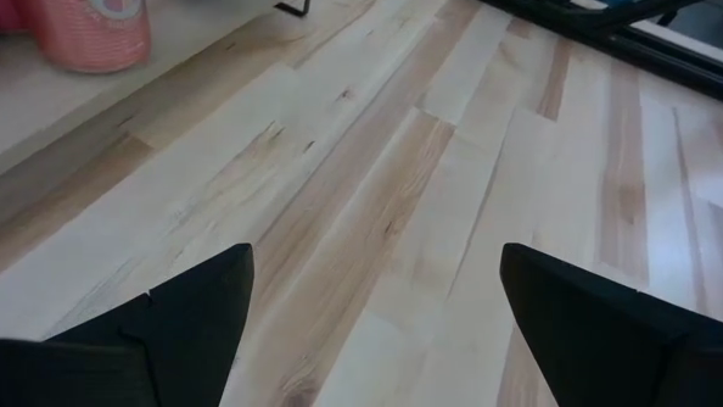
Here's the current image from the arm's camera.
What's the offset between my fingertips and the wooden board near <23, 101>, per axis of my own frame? Left by 188 mm, up by 28 mm and forward by 124 mm
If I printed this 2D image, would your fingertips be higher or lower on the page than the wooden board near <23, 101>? Lower
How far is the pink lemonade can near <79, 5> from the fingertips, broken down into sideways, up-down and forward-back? Left by 152 mm, up by 78 mm and forward by 134 mm
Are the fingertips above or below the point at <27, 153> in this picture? Below
